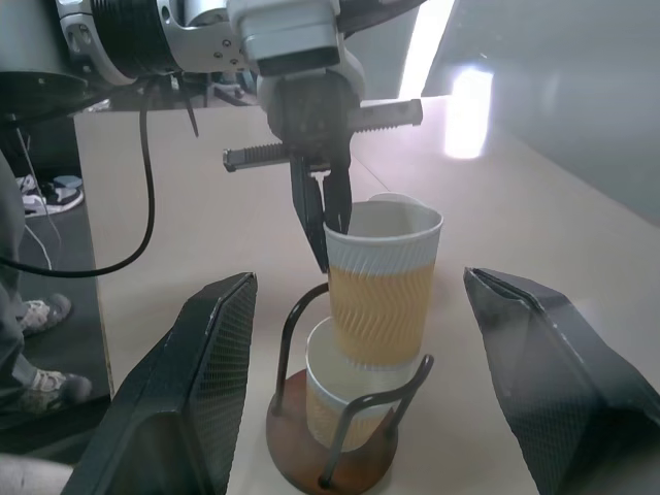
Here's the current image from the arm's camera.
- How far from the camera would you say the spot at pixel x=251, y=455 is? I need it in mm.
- Roughly 295 mm from the viewpoint.
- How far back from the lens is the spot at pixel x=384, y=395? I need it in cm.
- Its depth is about 22 cm.
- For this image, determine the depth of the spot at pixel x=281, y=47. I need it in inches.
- Approximately 7 in.
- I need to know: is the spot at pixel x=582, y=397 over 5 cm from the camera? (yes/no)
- yes
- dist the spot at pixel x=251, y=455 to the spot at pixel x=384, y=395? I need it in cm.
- Straight line: 14 cm.
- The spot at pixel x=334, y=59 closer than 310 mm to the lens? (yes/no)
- yes
